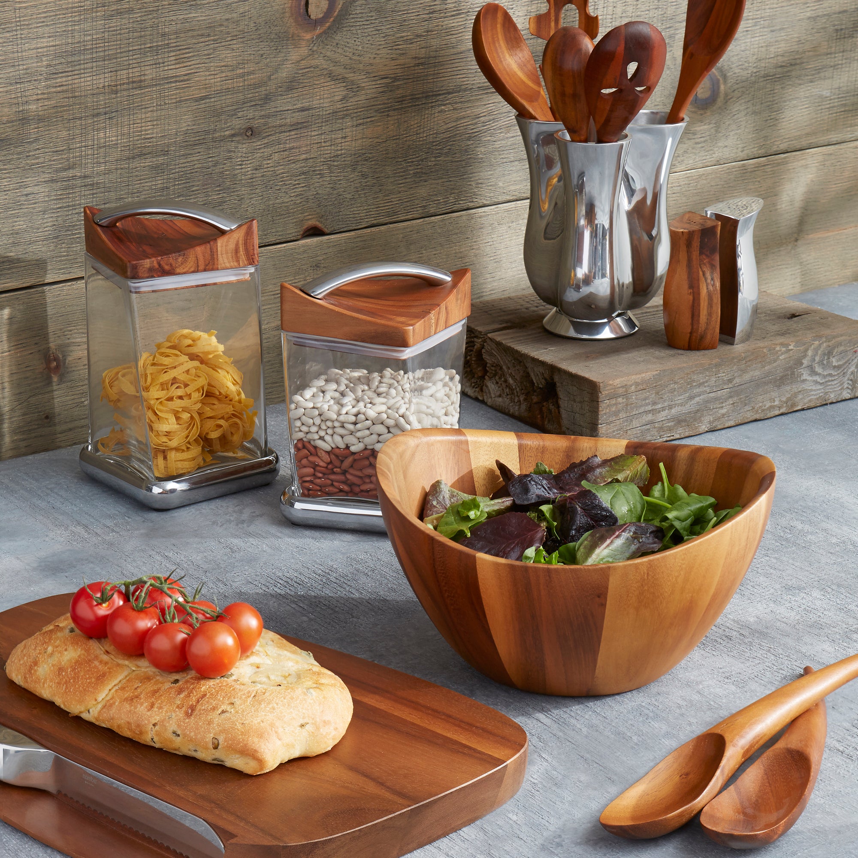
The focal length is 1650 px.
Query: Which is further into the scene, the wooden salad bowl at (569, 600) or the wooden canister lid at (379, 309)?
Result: The wooden canister lid.
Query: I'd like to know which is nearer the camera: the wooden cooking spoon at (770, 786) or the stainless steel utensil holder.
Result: The wooden cooking spoon.
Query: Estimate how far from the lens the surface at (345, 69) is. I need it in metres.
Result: Around 1.48 metres.
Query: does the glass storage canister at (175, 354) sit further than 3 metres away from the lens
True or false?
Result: False.
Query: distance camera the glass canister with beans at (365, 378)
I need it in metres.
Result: Around 1.25 metres.
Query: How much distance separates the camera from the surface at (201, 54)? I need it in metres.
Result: Around 1.40 metres.
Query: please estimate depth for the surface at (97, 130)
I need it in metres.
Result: Around 1.37 metres.
